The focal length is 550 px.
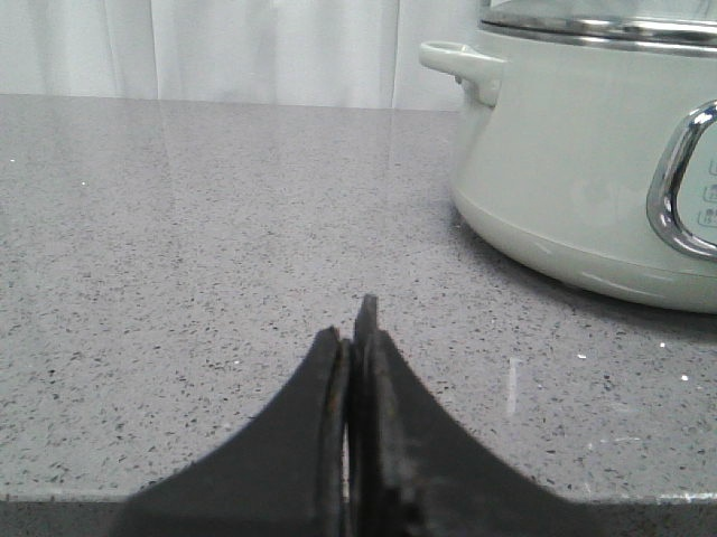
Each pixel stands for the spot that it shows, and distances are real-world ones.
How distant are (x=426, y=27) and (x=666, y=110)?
54.0cm

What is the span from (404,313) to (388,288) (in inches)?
1.07

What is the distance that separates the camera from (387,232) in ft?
1.252

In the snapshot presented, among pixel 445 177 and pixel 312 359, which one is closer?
pixel 312 359

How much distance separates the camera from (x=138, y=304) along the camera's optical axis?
11.30 inches

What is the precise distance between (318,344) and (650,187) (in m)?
0.201

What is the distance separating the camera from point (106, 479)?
187 mm

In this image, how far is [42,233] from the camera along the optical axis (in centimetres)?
36.2

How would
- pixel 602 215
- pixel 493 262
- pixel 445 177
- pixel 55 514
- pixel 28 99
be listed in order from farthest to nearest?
pixel 28 99 → pixel 445 177 → pixel 493 262 → pixel 602 215 → pixel 55 514

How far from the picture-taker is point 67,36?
72.6 centimetres

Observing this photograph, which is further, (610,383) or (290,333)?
(290,333)

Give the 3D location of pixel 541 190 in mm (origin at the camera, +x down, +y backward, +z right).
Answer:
(-27, -283, 93)

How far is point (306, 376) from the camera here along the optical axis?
0.093 metres

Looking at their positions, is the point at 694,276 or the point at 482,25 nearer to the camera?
the point at 694,276

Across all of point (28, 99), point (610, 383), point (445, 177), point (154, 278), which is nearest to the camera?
point (610, 383)

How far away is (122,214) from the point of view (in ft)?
1.297

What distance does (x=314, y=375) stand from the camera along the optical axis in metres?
0.093

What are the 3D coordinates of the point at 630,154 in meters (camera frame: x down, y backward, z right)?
(-0.040, -0.250, 0.122)

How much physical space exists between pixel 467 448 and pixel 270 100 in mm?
746

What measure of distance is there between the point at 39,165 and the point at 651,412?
1.636 feet

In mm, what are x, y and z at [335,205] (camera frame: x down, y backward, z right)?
(-30, -425, -19)

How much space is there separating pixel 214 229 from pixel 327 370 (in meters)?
0.297

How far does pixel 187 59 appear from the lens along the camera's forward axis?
74.0 centimetres
